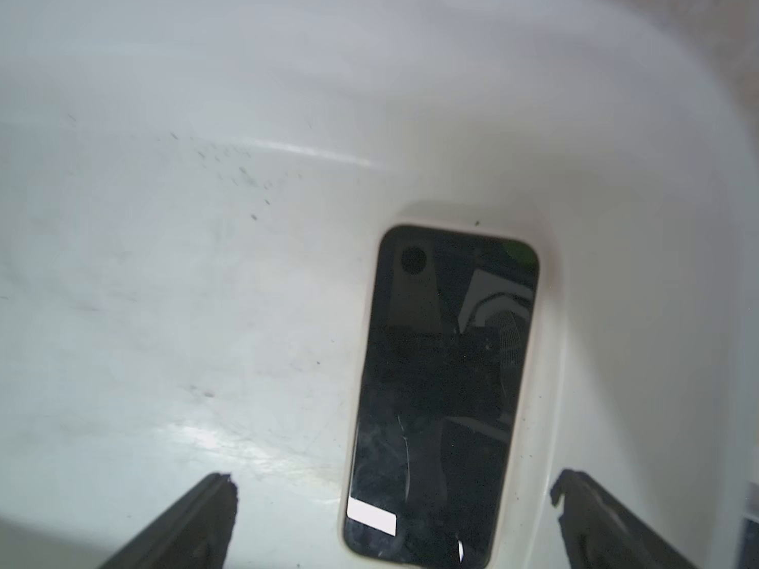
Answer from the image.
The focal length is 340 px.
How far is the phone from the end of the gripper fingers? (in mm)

Approx. 71 mm.

